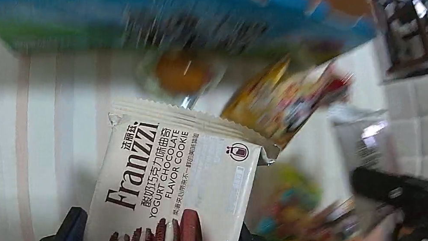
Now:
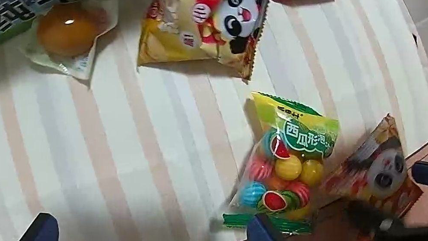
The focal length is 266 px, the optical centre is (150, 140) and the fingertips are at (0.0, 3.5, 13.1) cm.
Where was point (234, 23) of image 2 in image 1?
[291, 119]
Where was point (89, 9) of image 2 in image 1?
[200, 59]
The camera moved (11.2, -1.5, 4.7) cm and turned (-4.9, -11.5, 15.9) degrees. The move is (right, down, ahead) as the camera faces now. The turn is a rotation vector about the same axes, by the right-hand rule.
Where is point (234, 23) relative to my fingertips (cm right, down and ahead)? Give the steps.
In image 1: (291, 119)
Lens distortion: too large to triangulate
Depth by eye ≈ 14.4 cm
Right of the camera ≈ 5.1 cm
Down from the camera ≈ -7.1 cm
Offset = (right, down, depth) - fingertips = (5.1, -7.1, 14.4) - (0.0, 3.5, 13.1) = (5.1, -10.6, 1.3) cm
If I closed now, would that point be between the fingertips? no
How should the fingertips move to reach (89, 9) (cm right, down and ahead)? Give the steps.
In image 1: (200, 59)
Lens distortion: noticeable, but triangulation still works here
With the camera's turn undone = (200, 59) rotated by (4.9, 11.5, -15.9) degrees = (230, 9)
Shift in x = 230 - 89 = 141 px
Pixels from centre = 230 - 150 = 80 px
Depth = (focal length · move right - pixels from centre · move ahead) / shift = (266 · 11.2 - 80 · 4.7) / 141 = (2979.2 - 376) / 141 = 2603.2 / 141 = 18.5 cm
Right of the camera ≈ -4.8 cm
Down from the camera ≈ -10.3 cm
Offset = (right, down, depth) - fingertips = (-4.8, -10.3, 18.5) - (0.0, 3.5, 13.1) = (-4.8, -13.8, 5.4) cm
If I closed now, would that point be between the fingertips? no
